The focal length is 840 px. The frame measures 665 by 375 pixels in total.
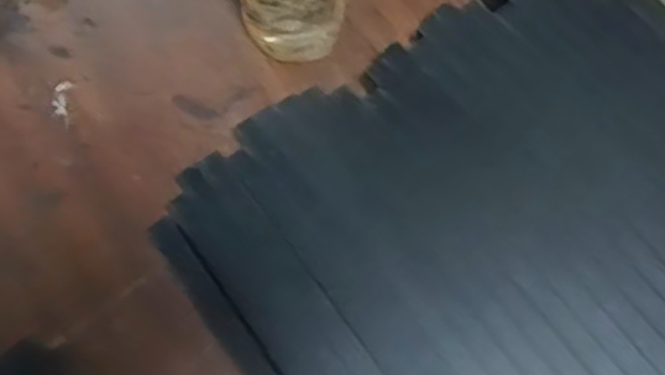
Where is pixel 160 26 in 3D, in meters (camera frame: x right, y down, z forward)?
(-0.127, -0.119, 0.628)

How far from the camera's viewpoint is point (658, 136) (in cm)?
51.8

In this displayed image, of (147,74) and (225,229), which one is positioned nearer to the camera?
(225,229)

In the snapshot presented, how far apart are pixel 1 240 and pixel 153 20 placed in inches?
7.45

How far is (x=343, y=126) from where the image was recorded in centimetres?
53.5

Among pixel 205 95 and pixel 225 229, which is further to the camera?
pixel 205 95

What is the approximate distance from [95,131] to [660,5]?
1.310ft

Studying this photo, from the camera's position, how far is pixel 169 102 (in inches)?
23.83

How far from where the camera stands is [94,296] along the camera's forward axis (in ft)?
1.85

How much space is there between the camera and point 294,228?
1.712 ft

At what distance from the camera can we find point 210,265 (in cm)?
52.4

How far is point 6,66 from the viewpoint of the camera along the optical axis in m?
0.63

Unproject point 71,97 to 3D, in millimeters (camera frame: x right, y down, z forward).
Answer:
(-188, -66, 616)

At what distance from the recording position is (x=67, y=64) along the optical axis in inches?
24.64

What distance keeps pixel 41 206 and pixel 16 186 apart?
0.080ft

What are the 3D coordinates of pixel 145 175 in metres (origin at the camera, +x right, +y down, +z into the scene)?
(-0.129, -0.009, 0.591)

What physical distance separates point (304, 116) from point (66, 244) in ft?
0.62

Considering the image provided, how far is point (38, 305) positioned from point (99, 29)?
20.8 cm

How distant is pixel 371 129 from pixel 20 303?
0.26 metres

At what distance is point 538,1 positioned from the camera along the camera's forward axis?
55.2 centimetres
